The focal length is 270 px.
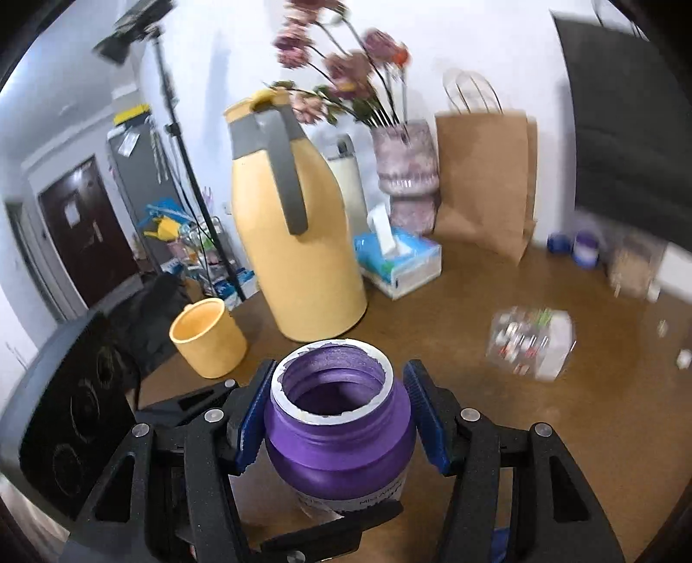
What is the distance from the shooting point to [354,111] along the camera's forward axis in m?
0.43

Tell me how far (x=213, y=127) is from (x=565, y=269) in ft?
4.88

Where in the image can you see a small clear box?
(532, 342)

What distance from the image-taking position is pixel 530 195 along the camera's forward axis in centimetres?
34.4

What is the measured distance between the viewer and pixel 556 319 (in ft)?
0.67

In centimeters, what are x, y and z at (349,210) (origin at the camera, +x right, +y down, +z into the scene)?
(1.4, -16.0, 49.7)

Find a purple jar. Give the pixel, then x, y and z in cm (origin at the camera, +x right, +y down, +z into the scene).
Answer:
(337, 429), at (-0.1, 3.8, 6.8)

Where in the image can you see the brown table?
[584, 426]

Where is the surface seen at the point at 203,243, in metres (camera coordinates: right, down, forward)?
(-0.879, -0.320, 1.502)

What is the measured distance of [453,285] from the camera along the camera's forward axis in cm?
38.8

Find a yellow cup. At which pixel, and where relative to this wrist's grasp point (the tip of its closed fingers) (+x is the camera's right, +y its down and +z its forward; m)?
[208, 338], offset (-0.169, 0.019, 0.171)

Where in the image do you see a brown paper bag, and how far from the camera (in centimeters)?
(485, 182), 39.5 centimeters

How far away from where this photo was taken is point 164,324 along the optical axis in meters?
1.05

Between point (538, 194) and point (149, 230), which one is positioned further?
point (149, 230)

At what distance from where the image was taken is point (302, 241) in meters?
0.27

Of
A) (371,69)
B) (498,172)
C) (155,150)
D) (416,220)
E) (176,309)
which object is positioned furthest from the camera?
(155,150)

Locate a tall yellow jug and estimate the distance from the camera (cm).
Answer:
[294, 234], 25.5 cm

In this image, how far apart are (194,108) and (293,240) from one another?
1.48 m

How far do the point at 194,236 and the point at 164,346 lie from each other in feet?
2.57

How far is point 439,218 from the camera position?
52.3cm

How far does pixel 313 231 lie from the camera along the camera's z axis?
0.27 m

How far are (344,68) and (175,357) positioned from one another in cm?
55.5

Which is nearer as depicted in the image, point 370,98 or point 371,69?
point 371,69
